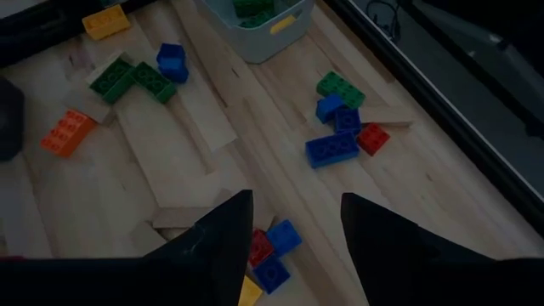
(1) Suppose the image is cut down the middle and the two halves trade places. Would the orange block at column 76, row 124 then sit in the right-hand half?
Solution: Yes
(2) If the robot was trying to centre the orange block at column 76, row 124, did its aim overshoot to the right?
Solution: Yes
